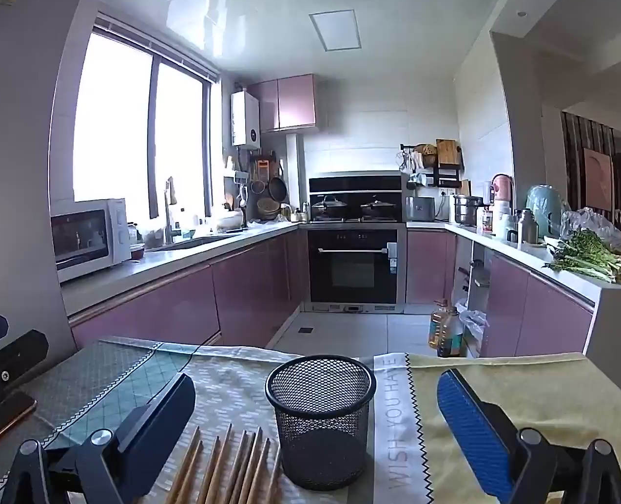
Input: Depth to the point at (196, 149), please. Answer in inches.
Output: 90.8 inches.
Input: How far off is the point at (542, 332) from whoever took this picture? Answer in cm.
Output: 71.0 centimeters.
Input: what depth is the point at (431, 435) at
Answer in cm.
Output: 25.3 centimeters.
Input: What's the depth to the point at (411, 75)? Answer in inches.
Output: 99.2 inches.
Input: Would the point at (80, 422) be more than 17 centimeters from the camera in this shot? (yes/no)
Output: Yes.
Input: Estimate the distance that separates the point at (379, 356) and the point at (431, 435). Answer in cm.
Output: 17.2 centimeters.
